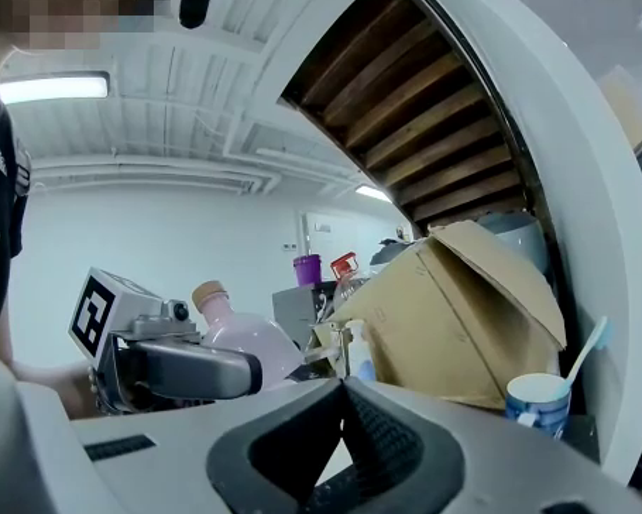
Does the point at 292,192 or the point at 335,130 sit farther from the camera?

The point at 292,192

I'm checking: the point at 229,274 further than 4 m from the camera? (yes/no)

No

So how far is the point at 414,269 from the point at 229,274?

About 2.4 m

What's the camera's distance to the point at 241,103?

About 1.5 m

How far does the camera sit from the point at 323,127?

About 1.8 m

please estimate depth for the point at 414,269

About 0.3 m

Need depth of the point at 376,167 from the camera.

About 2.0 m

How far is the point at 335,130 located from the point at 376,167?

About 0.5 m

